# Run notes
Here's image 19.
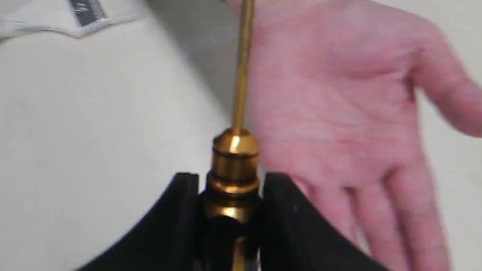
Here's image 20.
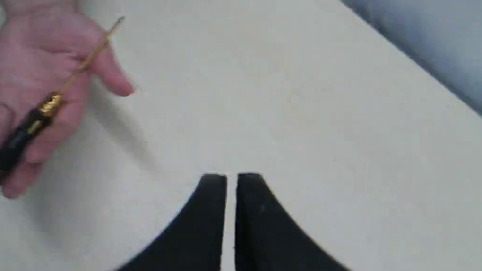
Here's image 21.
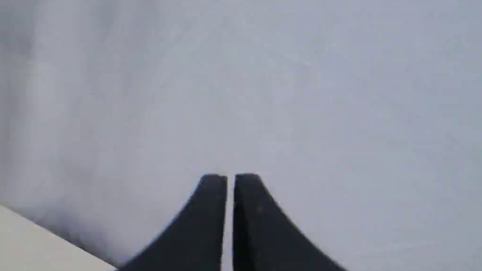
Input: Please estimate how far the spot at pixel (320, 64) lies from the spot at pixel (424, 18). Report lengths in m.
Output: 0.13 m
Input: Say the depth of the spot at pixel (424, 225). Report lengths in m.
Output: 0.58 m
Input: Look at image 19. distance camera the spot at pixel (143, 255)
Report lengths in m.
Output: 0.07 m
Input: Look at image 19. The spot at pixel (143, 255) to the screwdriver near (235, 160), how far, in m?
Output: 0.04 m
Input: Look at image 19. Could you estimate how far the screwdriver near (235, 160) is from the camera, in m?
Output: 0.10 m
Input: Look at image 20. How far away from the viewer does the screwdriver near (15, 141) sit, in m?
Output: 0.27 m
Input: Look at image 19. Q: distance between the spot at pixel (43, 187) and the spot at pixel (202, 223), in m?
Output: 0.28 m
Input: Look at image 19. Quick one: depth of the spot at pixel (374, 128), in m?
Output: 0.20 m
